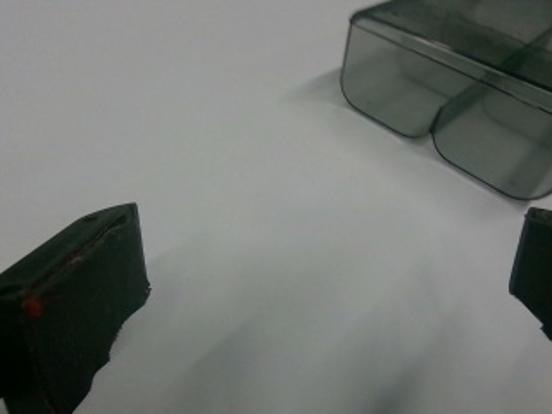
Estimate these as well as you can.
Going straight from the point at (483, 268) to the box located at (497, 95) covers 7.2 cm.
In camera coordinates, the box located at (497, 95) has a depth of 15.2 cm.
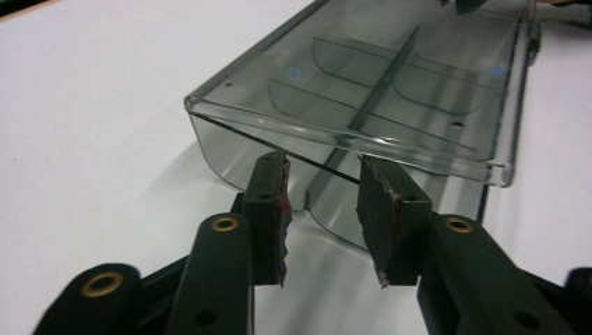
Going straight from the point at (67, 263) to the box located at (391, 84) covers 21.3 cm.
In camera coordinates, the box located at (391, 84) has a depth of 21.3 cm.
